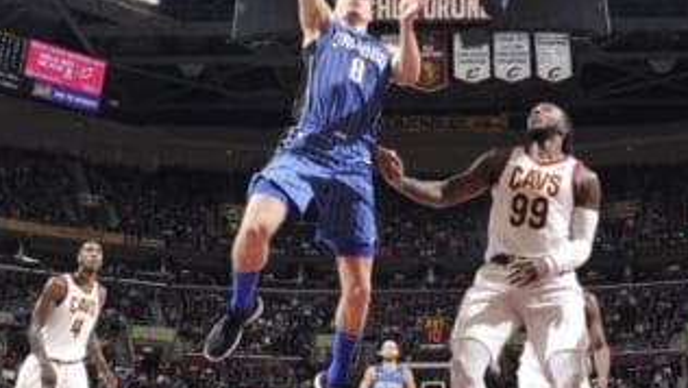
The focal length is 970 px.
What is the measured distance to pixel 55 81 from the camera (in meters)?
25.5

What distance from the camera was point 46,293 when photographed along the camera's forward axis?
822 centimetres

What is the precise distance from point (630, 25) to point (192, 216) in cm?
1843

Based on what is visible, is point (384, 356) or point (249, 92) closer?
point (384, 356)

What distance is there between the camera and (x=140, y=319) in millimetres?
33882

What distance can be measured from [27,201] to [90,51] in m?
7.44

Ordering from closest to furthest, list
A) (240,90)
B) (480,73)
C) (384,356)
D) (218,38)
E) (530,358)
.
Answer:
(530,358) → (384,356) → (480,73) → (218,38) → (240,90)

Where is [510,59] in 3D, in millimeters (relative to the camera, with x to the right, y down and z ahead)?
(2996, -2403, 17208)

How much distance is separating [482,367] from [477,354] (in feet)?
0.28

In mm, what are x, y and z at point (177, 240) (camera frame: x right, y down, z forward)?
(-5914, 1654, 35591)

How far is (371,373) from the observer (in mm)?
12089

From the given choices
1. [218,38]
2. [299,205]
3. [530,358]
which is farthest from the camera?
[218,38]

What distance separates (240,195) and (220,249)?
2.81m

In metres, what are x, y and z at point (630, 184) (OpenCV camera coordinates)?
(10.92, -0.37, 36.38)

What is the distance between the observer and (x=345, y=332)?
17.4 ft

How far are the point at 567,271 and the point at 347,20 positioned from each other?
6.19 feet

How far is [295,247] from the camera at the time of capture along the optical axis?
36.0 m

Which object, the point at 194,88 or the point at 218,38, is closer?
the point at 218,38

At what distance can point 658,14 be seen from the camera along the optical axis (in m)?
25.3

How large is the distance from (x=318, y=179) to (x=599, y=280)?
3265 cm

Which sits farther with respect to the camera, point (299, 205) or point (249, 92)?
point (249, 92)

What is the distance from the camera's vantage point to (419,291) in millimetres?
35339

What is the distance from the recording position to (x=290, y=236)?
119 ft
